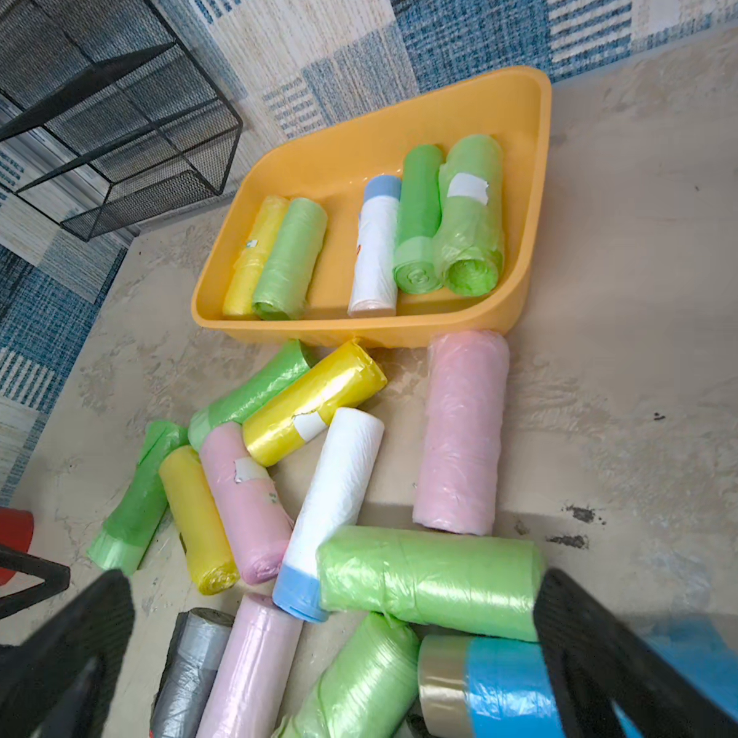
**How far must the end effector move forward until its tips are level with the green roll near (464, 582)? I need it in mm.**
103

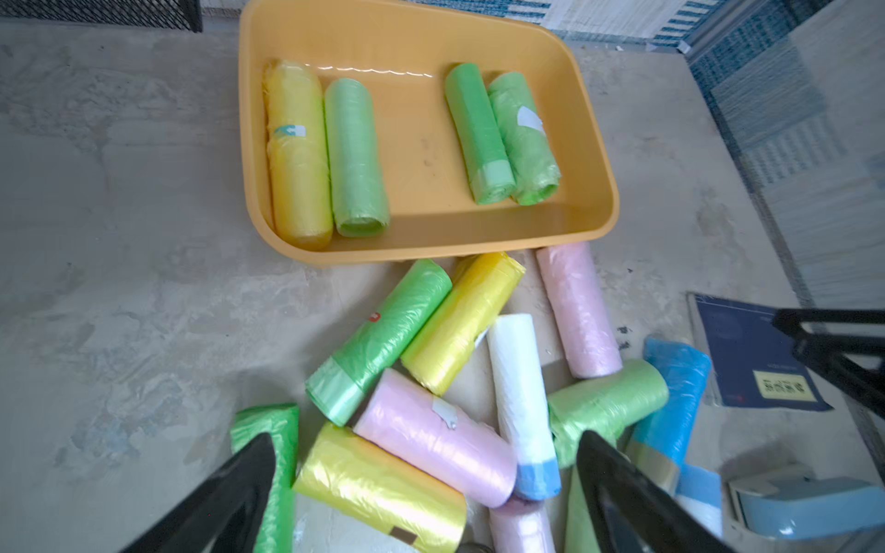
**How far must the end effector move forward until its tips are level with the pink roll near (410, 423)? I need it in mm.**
93

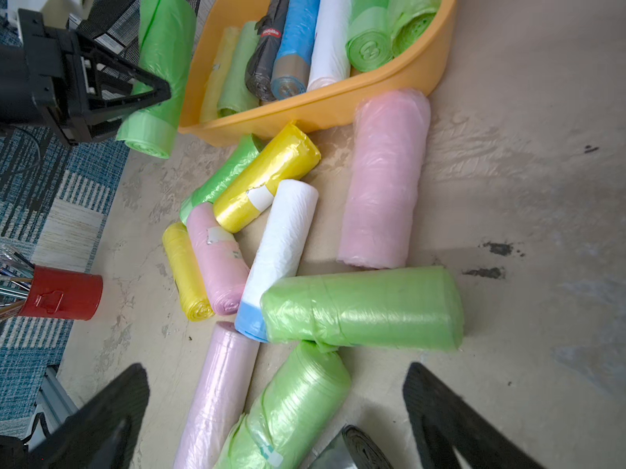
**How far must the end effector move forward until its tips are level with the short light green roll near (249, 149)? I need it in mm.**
266

